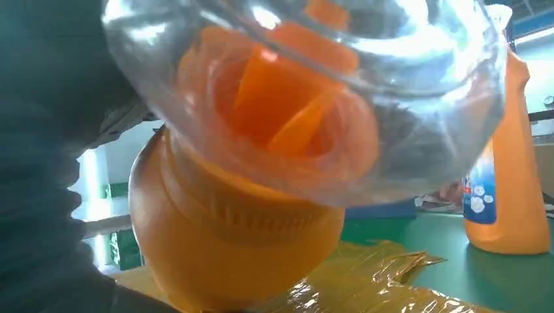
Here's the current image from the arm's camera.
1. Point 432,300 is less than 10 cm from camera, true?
No.
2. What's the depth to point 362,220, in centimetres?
Estimated at 46.7 cm.
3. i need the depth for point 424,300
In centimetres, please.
It's roughly 20.8 cm from the lens.
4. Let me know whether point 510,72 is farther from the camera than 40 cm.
No.
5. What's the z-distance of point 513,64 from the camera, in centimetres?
29.4 cm, roughly.
